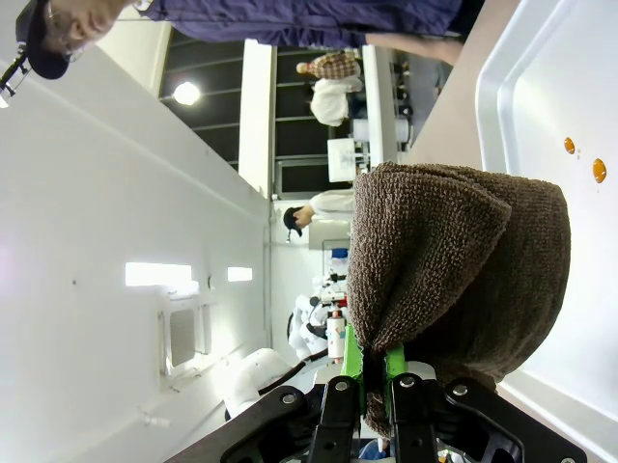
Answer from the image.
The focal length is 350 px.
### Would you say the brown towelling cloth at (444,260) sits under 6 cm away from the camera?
No.

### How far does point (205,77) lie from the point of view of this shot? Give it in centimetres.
I'd say 586.7 cm.

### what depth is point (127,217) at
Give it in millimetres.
I'd estimate 2302 mm.

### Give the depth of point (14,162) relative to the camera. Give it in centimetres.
Looks like 128.0 cm.

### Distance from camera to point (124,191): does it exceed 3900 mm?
No.

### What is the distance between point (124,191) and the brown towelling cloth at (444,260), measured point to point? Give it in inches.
Approximately 100.0 in.

